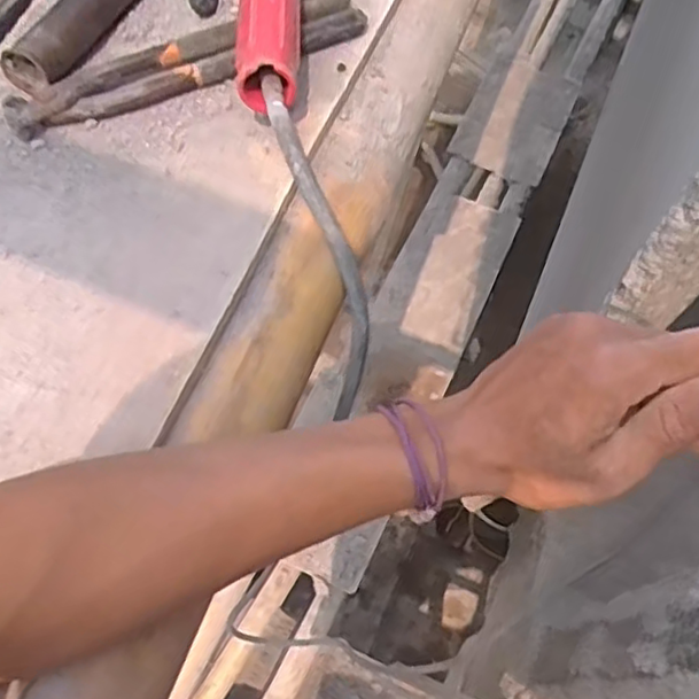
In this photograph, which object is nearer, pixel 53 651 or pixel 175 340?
pixel 53 651

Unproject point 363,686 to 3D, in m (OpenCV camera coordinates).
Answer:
(0.050, 1.233, 2.665)

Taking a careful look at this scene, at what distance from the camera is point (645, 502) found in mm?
1104

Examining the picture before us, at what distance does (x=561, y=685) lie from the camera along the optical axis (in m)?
0.899

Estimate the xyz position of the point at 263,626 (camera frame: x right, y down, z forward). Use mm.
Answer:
(-273, 876, 2323)

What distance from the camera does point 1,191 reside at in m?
0.433

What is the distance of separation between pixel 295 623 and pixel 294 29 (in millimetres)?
2236

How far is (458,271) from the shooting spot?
9.484 feet

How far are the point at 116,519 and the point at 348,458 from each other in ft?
0.312

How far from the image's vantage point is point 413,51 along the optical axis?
0.515 meters

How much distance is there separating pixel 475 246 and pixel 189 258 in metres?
2.616

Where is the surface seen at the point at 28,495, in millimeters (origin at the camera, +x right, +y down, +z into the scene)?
(-121, 55, 279)

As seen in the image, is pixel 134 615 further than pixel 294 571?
No

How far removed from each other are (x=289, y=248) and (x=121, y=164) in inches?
4.42

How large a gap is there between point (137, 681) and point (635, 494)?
943 millimetres

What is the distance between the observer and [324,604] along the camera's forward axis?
7.354 ft

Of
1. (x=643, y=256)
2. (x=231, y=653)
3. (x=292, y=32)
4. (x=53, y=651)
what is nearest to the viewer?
(x=53, y=651)

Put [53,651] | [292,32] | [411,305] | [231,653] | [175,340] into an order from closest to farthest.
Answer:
1. [53,651]
2. [175,340]
3. [292,32]
4. [231,653]
5. [411,305]

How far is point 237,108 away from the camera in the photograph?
0.456m

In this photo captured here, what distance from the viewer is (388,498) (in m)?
0.317

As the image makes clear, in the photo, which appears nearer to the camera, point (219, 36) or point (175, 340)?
point (175, 340)

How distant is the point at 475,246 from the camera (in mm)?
2928

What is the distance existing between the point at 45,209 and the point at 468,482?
28.0 centimetres
